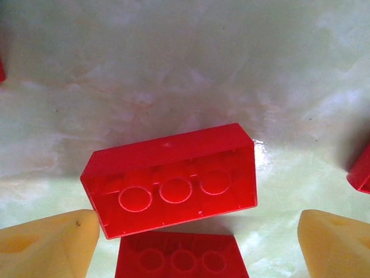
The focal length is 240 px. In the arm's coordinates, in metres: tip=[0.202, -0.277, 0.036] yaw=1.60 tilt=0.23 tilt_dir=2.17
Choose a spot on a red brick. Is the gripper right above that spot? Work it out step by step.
Red brick: pixel (171, 181)
Spot straight below the gripper: (194, 196)
Error right in the picture: about -0.010 m
Error up in the picture: about 0.008 m
Picture right, in the arm's axes = (cos(yaw), sin(yaw)) = (cos(1.60), sin(1.60)) = (-0.029, 1.000)
Picture up, in the arm's axes = (-sin(yaw), cos(yaw)) = (-1.000, -0.029)
Move = error right * picture right + error up * picture up = -0.010 * (-0.029, 1.000) + 0.008 * (-1.000, -0.029) = (-0.008, -0.010) m
Target = tip + move = (0.202, -0.277) + (-0.008, -0.010) = (0.194, -0.287) m
Length of the move = sqrt((-0.008)^2 + (-0.010)^2) = 0.013 m
Lined up (within 0.02 m)? 0.013 < 0.02, so yes
